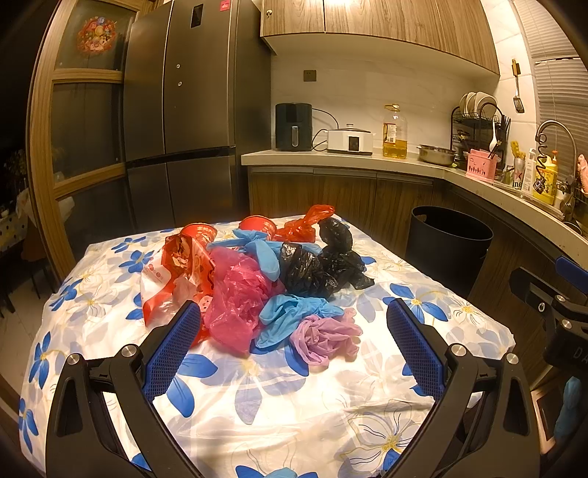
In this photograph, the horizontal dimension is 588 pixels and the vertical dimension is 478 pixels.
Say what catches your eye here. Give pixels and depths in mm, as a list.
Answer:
- purple glove (325, 336): 235 mm
- pink plastic bag (238, 298): 239 mm
- flowered tablecloth (301, 405): 180 mm
- dark fridge (190, 118): 843 mm

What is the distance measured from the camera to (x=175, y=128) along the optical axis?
87.1cm

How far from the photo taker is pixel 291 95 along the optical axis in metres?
1.332

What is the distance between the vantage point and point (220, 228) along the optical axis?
568mm

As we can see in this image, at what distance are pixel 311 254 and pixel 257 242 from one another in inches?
2.93

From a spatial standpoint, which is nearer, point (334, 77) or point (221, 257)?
point (221, 257)

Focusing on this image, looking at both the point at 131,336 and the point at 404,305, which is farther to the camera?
the point at 131,336

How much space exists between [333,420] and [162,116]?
1232 millimetres

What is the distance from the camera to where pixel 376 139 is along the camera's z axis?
4.466 feet

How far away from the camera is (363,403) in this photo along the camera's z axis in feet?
0.590

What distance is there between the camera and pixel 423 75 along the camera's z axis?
3.542 ft

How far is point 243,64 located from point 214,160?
52.4cm

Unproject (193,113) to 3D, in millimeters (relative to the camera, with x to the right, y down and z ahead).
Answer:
(-445, -571, 831)

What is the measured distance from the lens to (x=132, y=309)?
0.266m

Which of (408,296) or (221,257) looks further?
(408,296)

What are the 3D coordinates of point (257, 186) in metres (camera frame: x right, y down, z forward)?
(-0.172, -0.262, 1.082)

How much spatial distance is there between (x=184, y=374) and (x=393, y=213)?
1064 millimetres

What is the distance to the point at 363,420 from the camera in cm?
16.3
